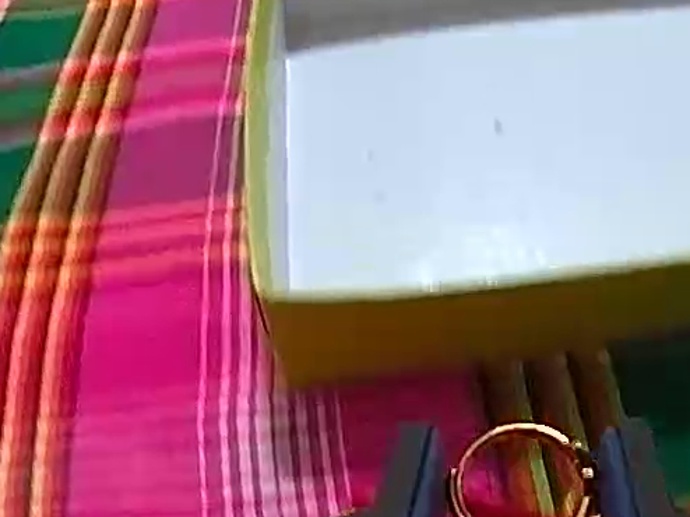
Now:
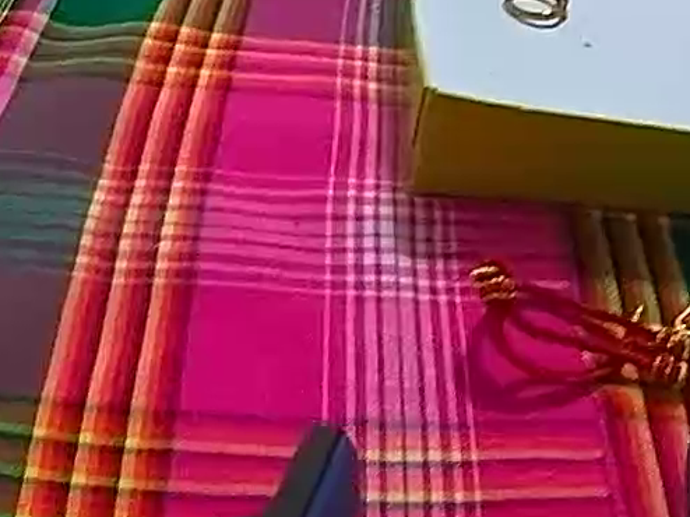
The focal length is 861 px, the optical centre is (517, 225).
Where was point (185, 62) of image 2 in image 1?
[44, 264]
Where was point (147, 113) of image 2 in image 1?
[8, 340]
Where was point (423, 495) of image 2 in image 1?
out of view
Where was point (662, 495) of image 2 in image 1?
out of view
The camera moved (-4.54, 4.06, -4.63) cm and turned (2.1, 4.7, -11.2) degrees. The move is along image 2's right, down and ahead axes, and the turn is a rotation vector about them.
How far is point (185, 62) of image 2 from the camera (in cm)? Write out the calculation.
In image 1: (44, 264)
Lens distortion: too large to triangulate
Depth ≈ 24.5 cm
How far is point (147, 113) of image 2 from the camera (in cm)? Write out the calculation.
In image 1: (8, 340)
Lens distortion: too large to triangulate
Depth ≈ 22.5 cm
